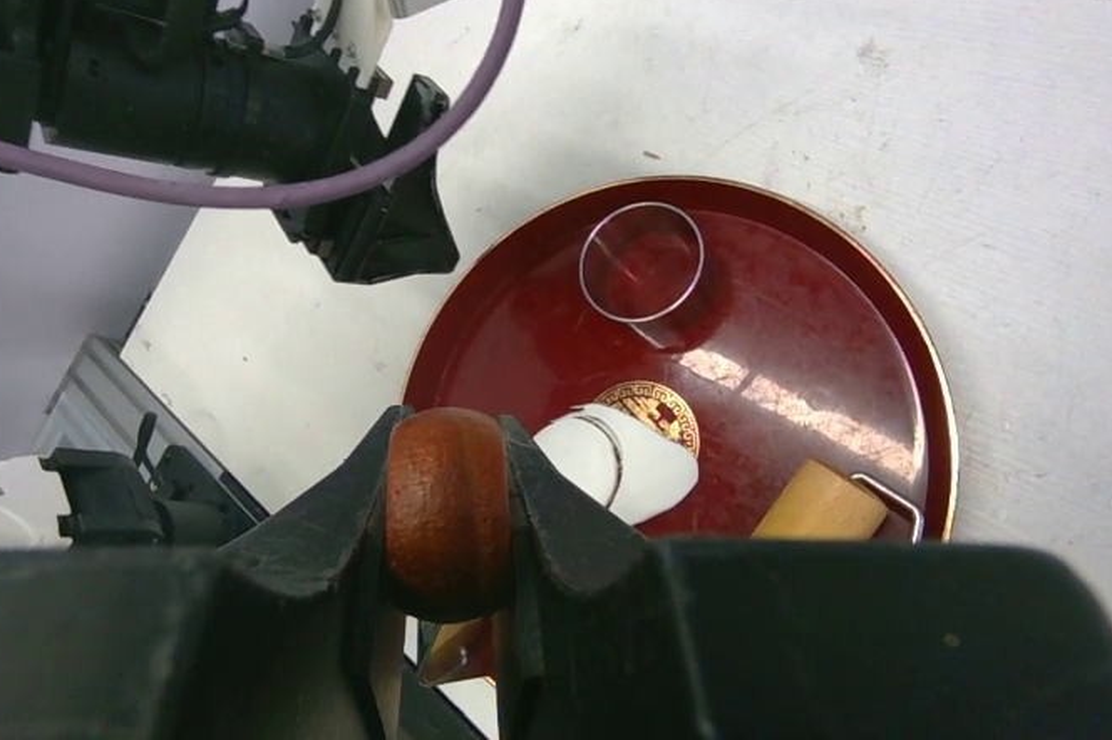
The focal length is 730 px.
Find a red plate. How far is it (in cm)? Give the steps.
Pixel: (808, 380)
Edges: (418, 353), (937, 359)
Size in the image = √((937 − 418)² + (359 − 353)²) = 519 px
True size ≈ 28.8 cm
Depth = focal length × true size / size in the image = 730 × 28.8 / 519 = 40.5 cm
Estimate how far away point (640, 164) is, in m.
0.459
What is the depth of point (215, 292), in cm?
64.4
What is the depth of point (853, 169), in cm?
39.0
